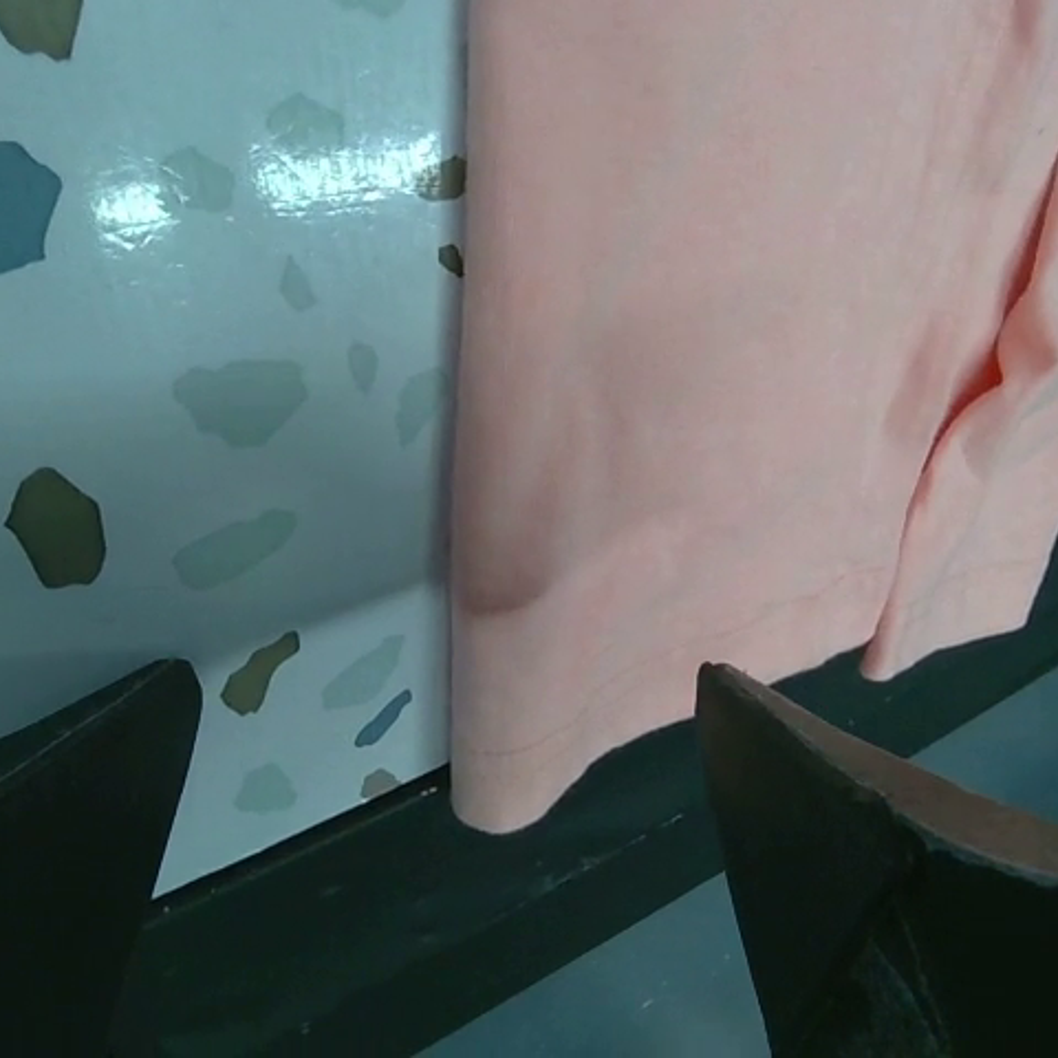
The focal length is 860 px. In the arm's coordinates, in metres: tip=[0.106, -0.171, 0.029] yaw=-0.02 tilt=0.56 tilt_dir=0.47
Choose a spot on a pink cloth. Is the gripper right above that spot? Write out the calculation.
Pink cloth: at (821, 270)
Where the gripper would land: (385, 602)
Offset right in the picture ≈ 0.102 m
Offset up in the picture ≈ 0.050 m
Picture right, in the arm's axes = (cos(yaw), sin(yaw)) = (cos(-0.02), sin(-0.02)) = (1.000, -0.020)
Picture up, in the arm's axes = (-sin(yaw), cos(yaw)) = (0.020, 1.000)
Move = offset right * picture right + offset up * picture up = 0.102 * (1.000, -0.020) + 0.050 * (0.020, 1.000) = (0.103, 0.048) m
Goal = tip + move = (0.106, -0.171) + (0.103, 0.048) = (0.209, -0.123) m
Length of the move = sqrt(0.103^2 + 0.048^2) = 0.114 m
Lined up (within 0.02 m)? 0.114 >= 0.02, so no
